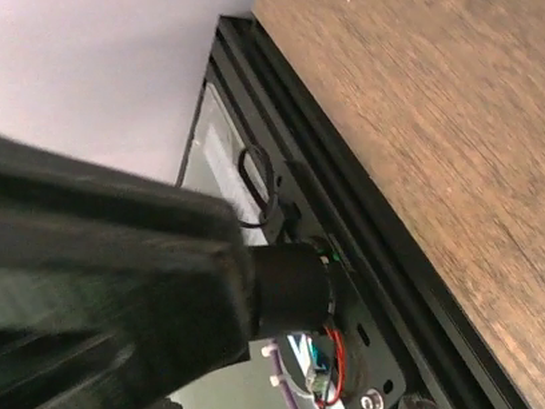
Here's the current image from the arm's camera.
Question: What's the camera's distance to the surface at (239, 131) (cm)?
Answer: 49.6 centimeters

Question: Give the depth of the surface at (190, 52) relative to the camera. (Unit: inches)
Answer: 21.9 inches

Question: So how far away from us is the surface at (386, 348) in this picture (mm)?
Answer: 298 millimeters

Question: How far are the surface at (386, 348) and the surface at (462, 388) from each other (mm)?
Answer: 49 millimeters

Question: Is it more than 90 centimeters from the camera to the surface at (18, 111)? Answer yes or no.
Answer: no

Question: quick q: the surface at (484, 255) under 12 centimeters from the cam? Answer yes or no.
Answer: no

